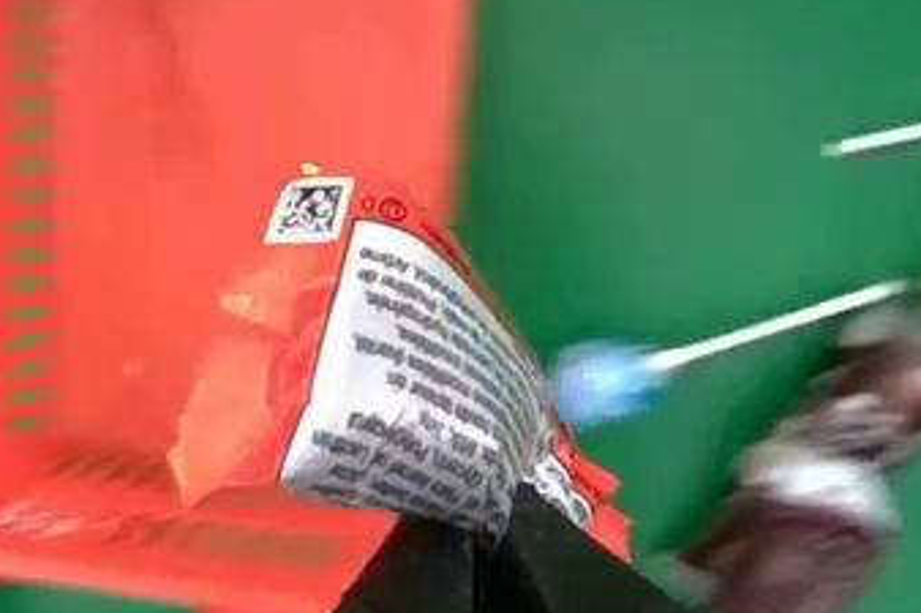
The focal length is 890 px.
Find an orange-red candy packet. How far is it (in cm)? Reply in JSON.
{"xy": [369, 404], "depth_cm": 8.3}
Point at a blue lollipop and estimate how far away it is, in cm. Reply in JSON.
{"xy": [611, 374], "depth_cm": 19.4}
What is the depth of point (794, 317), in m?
0.197
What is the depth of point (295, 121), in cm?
21.0
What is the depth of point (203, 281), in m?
0.220
